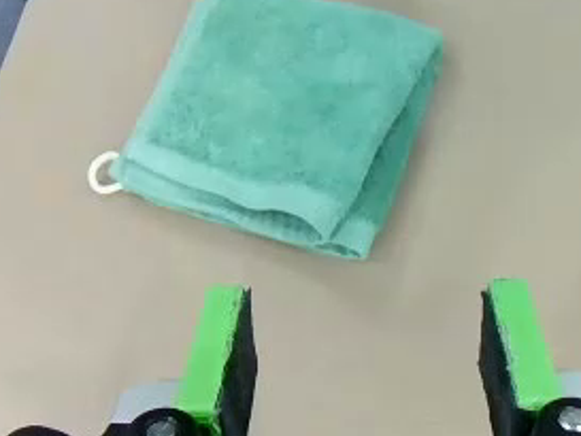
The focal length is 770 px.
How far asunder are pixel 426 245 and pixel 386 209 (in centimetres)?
3.4

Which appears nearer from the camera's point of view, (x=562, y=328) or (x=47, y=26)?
(x=562, y=328)

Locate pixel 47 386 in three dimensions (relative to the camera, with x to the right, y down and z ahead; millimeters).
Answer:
(-159, 112, 485)

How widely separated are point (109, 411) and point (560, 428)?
405 mm

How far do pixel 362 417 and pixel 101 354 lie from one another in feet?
0.560

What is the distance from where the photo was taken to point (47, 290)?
0.508 m

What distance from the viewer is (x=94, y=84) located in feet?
1.827

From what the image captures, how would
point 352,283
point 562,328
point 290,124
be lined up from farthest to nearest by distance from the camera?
point 290,124 > point 352,283 > point 562,328

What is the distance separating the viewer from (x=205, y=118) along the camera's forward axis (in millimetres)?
522

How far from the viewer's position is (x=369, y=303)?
46.5cm

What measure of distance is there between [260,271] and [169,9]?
0.723 feet

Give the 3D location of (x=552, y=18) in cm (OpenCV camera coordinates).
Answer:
(18.3, -13.8, 50.6)

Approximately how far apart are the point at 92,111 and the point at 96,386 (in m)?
0.198

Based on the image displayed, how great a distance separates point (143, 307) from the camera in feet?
1.611

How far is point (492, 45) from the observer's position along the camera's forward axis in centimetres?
50.7

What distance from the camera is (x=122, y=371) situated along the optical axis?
1.572 ft

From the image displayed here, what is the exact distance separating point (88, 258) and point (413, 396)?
23.0 cm

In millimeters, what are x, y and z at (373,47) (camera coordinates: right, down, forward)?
(56, -115, 513)

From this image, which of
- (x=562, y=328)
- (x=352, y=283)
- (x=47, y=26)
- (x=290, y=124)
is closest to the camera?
(x=562, y=328)

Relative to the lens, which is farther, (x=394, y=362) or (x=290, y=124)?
(x=290, y=124)

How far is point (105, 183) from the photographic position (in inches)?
20.77

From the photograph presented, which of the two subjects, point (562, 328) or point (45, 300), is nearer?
point (562, 328)

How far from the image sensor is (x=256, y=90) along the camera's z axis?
521 mm
